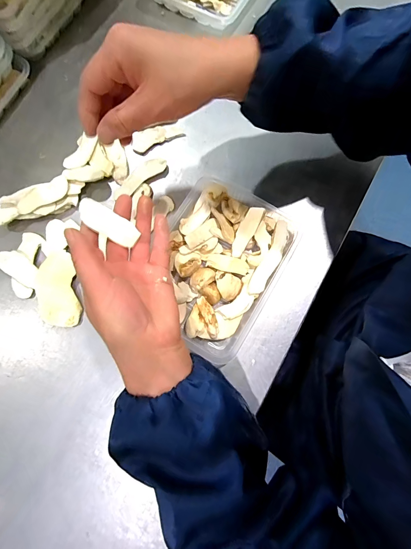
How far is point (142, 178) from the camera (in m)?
0.343
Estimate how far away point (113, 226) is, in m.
0.263
